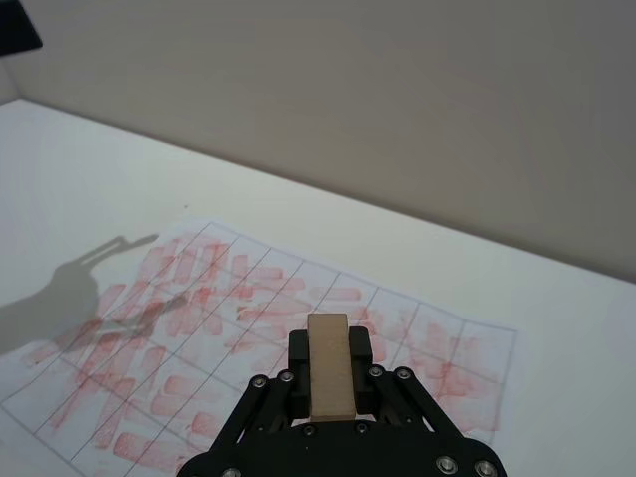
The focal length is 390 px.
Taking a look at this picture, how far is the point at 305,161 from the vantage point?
36.7 centimetres

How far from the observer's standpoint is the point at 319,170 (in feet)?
1.202

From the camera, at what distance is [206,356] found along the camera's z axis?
0.260 meters

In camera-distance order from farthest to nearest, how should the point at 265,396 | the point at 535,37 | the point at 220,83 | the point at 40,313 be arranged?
1. the point at 220,83
2. the point at 40,313
3. the point at 535,37
4. the point at 265,396

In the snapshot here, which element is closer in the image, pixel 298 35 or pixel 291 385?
pixel 291 385

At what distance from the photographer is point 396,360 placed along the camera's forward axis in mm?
251

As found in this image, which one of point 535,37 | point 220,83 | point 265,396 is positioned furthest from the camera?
point 220,83

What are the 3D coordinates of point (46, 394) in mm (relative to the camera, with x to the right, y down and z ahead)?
(-175, 101, 252)

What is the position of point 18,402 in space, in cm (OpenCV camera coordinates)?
(-19.1, 10.5, 25.0)

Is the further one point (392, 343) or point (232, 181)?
point (232, 181)

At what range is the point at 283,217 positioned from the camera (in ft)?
1.133

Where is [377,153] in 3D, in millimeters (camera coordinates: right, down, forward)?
(49, -70, 325)

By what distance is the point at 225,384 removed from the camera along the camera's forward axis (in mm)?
247

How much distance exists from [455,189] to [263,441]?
0.854 feet

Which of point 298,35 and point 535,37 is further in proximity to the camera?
point 298,35

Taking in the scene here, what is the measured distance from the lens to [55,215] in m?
0.359

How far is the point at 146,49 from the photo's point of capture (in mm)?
382

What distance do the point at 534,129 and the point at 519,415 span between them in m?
0.180

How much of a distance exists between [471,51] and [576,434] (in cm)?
23.4

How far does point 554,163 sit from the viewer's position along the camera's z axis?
0.265 m

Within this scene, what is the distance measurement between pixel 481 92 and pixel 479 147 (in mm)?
41

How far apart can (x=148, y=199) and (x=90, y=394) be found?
7.11 inches

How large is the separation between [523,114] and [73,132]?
0.462 meters
